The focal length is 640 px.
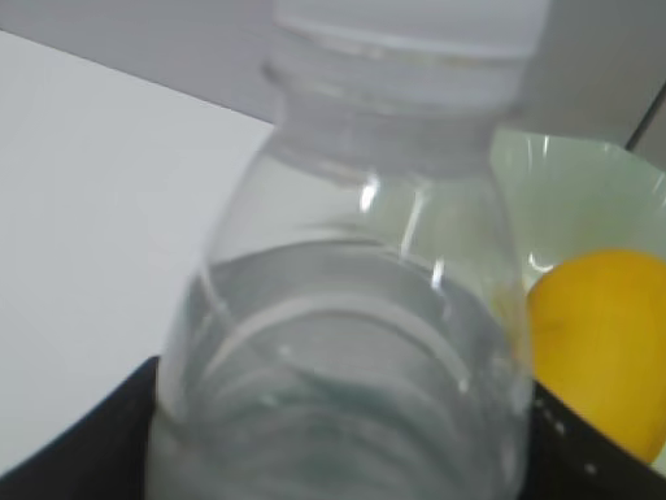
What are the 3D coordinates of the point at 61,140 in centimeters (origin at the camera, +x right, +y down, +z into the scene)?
(-14.1, -5.7, 32.9)

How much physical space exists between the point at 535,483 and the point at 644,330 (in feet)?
0.499

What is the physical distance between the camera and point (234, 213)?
30.9 cm

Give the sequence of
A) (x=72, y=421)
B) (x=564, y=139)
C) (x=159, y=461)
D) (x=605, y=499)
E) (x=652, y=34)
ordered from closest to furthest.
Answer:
(x=605, y=499), (x=159, y=461), (x=72, y=421), (x=652, y=34), (x=564, y=139)

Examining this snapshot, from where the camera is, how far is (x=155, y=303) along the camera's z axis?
27.1cm

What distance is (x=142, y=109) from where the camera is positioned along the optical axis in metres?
0.358

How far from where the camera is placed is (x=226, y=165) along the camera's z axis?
1.108 ft

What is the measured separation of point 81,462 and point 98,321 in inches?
7.50

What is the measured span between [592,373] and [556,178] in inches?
4.66

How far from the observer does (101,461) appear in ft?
0.269

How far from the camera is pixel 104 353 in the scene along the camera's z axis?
0.825ft

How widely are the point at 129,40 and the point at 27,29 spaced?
72 millimetres

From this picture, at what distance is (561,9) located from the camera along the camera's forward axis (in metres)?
0.272

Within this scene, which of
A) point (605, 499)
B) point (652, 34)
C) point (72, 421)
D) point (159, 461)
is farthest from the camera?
point (652, 34)

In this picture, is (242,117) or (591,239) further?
(242,117)

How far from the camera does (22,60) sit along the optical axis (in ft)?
1.213

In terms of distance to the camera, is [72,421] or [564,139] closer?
[72,421]

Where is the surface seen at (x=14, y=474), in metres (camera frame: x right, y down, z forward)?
(-0.039, 0.028, 0.079)

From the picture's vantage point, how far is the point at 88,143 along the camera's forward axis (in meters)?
0.332

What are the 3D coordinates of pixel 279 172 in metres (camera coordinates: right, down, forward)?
(-0.028, -0.041, 0.335)

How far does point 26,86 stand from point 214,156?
117mm

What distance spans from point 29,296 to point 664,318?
24.3 cm

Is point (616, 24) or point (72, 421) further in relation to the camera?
point (616, 24)
